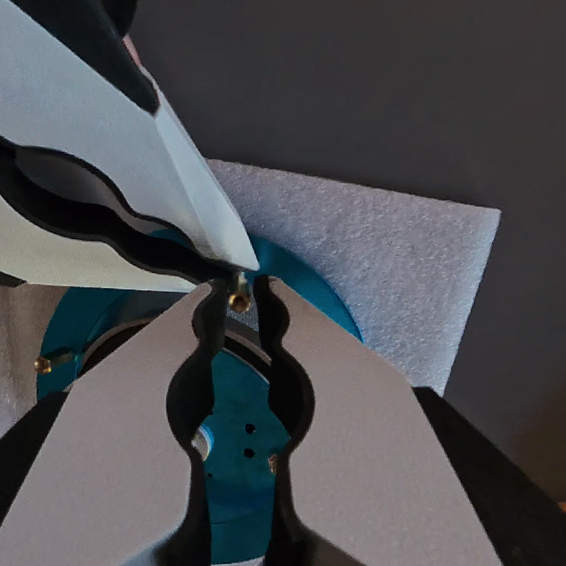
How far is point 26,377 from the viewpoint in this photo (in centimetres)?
22.8

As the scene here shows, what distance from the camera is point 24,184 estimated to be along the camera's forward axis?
0.140 meters

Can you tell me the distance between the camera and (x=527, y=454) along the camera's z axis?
0.199 m

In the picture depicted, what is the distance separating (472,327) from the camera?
0.188 m

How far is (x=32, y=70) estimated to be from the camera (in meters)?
0.113

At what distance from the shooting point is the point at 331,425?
3.42 inches

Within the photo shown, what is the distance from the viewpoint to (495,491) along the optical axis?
7.6 centimetres

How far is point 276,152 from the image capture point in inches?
7.20
